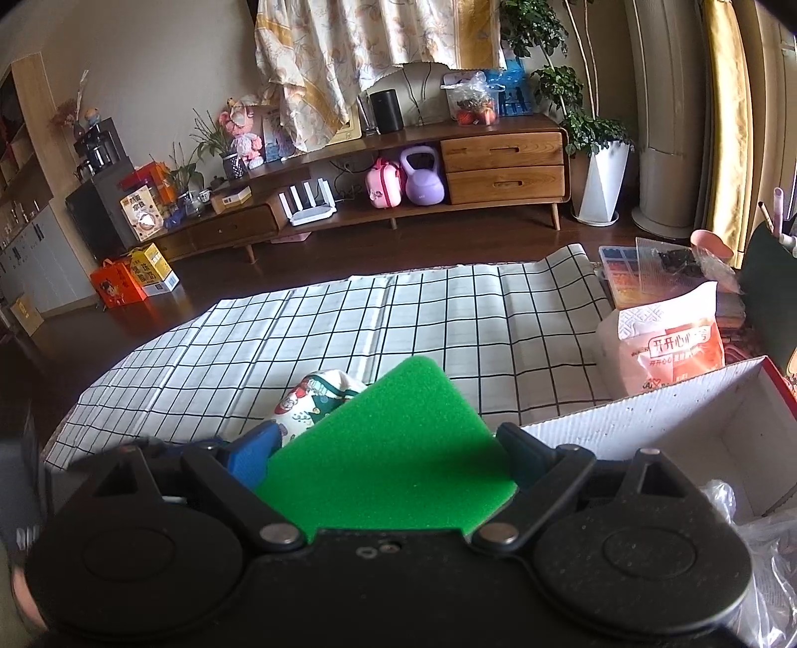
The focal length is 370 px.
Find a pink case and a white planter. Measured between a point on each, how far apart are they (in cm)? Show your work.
Pink case: pixel (383, 181), depth: about 147.0 cm
White planter: pixel (602, 174), depth: about 122.8 cm
Difference across the image: about 89.3 cm
Depth difference = 147.0 - 122.8 = 24.2 cm
Distance = sqrt(difference across the image^2 + depth difference^2) = sqrt(89.3^2 + 24.2^2) = 92.5 cm
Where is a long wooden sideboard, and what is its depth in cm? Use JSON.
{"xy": [502, 165], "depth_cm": 130.5}
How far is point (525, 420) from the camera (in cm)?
31.8
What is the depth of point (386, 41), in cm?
117.9
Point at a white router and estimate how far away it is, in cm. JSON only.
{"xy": [313, 216], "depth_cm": 170.5}
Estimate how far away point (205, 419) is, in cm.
41.5
